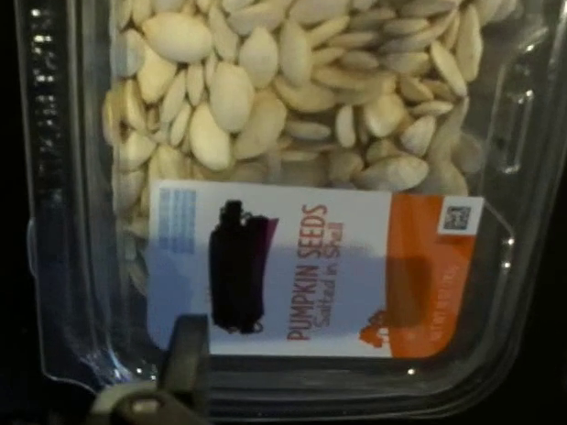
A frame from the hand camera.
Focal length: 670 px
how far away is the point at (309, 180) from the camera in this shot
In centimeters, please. 21.3
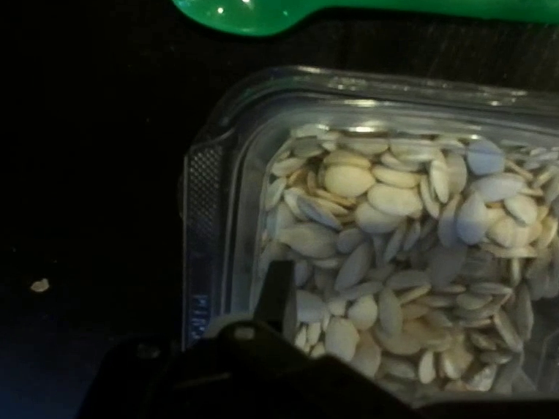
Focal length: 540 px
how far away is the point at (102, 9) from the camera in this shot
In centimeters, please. 22.0
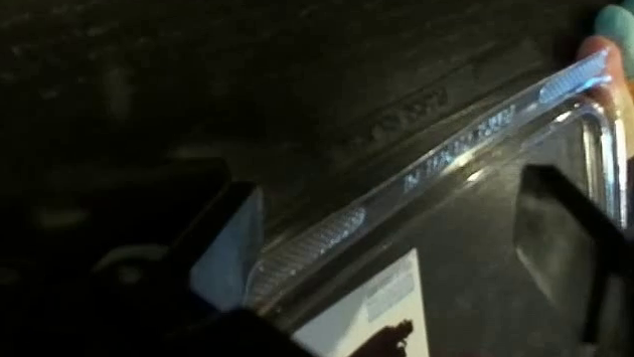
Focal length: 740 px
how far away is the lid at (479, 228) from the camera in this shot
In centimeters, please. 22.3
